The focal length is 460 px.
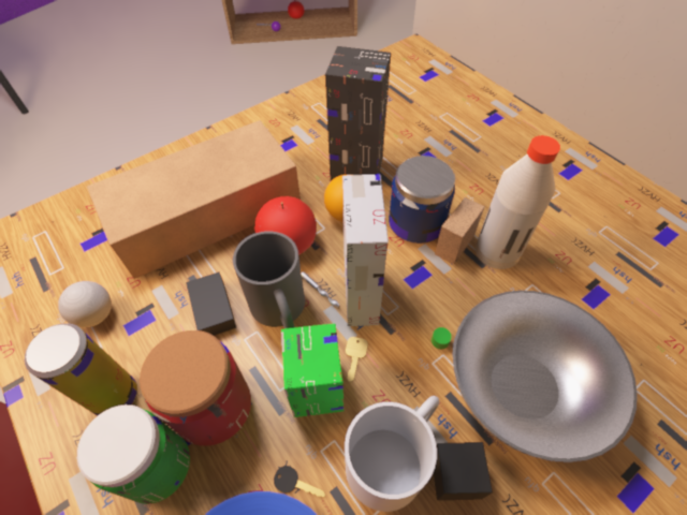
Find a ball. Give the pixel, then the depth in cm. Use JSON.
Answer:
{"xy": [85, 304], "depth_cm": 53.5}

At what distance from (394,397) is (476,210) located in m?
0.259

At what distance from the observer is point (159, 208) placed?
22.90 inches

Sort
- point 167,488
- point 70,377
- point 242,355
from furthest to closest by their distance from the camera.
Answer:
point 242,355 > point 167,488 > point 70,377

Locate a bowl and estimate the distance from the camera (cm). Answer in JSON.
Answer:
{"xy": [544, 376], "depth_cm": 52.7}

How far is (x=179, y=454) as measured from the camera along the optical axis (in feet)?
1.470

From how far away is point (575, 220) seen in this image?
664 mm

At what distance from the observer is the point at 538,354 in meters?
0.541

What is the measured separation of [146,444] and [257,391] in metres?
0.150

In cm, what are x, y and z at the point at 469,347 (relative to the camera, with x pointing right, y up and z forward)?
(14.5, -10.3, 52.5)

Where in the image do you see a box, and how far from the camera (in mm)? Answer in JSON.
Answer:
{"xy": [356, 109], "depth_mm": 595}

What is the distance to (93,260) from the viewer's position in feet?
2.075

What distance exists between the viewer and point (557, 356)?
21.03 inches

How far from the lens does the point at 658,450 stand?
1.587 feet

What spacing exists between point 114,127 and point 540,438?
5.881 ft

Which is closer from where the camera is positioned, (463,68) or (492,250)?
(492,250)

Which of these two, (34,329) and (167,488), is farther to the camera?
(34,329)

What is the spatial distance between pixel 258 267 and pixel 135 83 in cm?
169.2

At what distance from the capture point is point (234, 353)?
551mm

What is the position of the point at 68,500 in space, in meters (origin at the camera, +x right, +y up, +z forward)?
(-0.278, -0.246, 0.462)
